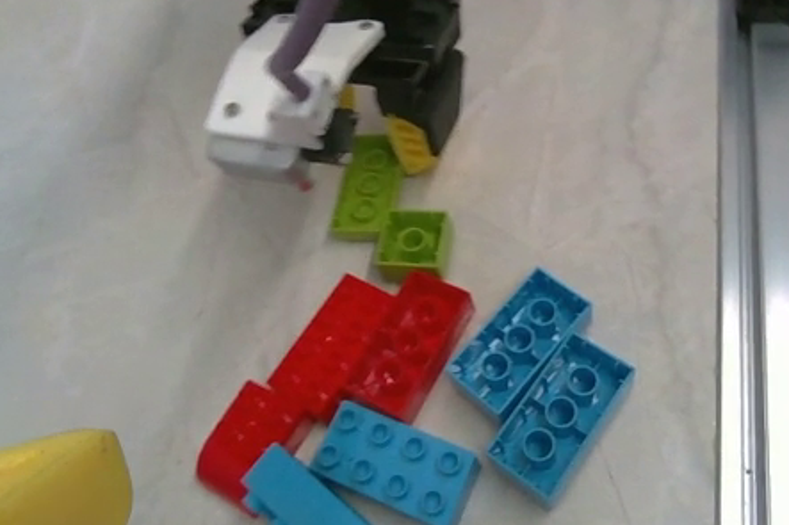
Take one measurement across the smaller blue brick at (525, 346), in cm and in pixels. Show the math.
True size ≈ 2.9 cm
Edge pixels: (494, 319), (543, 362)
Size in pixels = √((543 − 494)² + (362 − 319)²) = 65 px
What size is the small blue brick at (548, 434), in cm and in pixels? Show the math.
True size ≈ 6.4 cm
Edge pixels: (517, 483), (602, 351)
Size in pixels = √((602 − 517)² + (483 − 351)²) = 157 px
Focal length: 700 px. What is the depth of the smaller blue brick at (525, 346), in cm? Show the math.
Depth = focal length × true size ÷ size in pixels = 700 × 2.9 ÷ 65 = 31.2 cm
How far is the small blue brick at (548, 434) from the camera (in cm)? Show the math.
Depth = focal length × true size ÷ size in pixels = 700 × 6.4 ÷ 157 = 28.5 cm
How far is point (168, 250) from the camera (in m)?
0.387
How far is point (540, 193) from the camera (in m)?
0.371
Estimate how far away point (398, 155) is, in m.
0.372
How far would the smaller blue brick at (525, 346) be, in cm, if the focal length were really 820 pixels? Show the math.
Depth = focal length × true size ÷ size in pixels = 820 × 2.9 ÷ 65 = 36.6 cm
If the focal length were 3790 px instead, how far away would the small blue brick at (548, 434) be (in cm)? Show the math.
Depth = focal length × true size ÷ size in pixels = 3790 × 6.4 ÷ 157 = 154.5 cm
